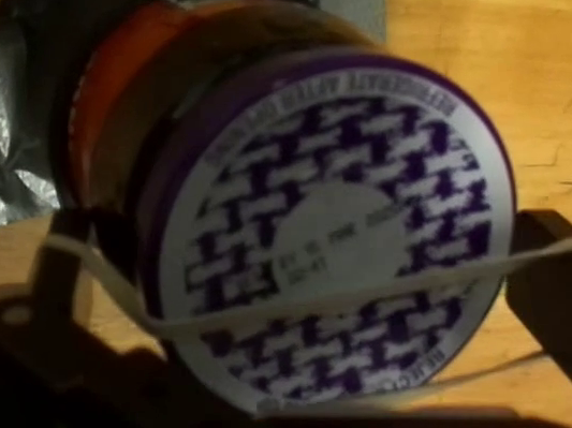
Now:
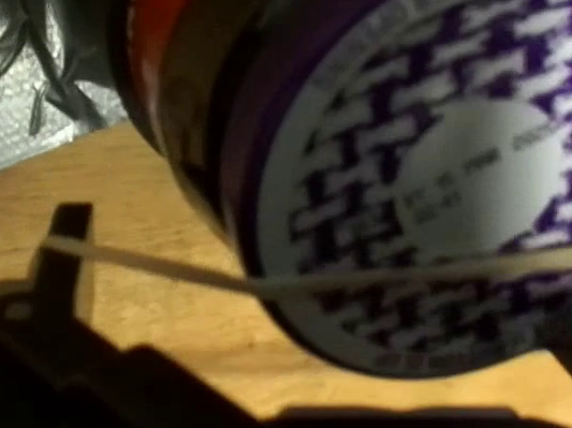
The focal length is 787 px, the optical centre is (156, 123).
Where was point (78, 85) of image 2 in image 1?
[18, 173]
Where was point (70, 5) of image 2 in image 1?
[20, 100]
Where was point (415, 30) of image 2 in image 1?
[283, 123]
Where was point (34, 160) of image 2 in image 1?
out of view
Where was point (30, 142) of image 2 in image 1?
out of view
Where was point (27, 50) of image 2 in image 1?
out of view
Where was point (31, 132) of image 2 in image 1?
out of view
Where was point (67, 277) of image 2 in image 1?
on the gripper
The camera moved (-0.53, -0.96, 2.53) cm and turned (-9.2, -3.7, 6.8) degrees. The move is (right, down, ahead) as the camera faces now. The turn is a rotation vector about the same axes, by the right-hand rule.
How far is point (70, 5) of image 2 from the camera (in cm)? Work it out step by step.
Match in image 1: (20, 100)
Lens distortion: small
Without the rotation = (20, 100) rotated by (9.2, 3.7, -6.8) degrees = (61, -14)
Parallax in y = -14 - 5 = -19 px
Pixels from centre = -14 - 123 = -137 px
Depth = (focal length * move down - pixels from centre * move ahead) / parallax = (787 * (-0.96) - (-137) * 2.53) / (-19) = (-755.52 - (-346.61)) / (-19) = -408.91 / (-19) = 21.5 cm
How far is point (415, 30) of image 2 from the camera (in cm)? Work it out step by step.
Match in image 1: (283, 123)
Lens distortion: small
Without the rotation = (283, 123) rotated by (9.2, 3.7, -6.8) degrees = (329, -24)
Parallax in x = 329 - 415 = -86 px
Pixels from centre = 329 - 156 = 173 px
Depth = (focal length * move right - pixels from centre * move ahead) / parallax = (787 * (-0.53) - 173 * 2.53) / (-86) = (-417.11 - 437.69) / (-86) = -854.8 / (-86) = 9.9 cm
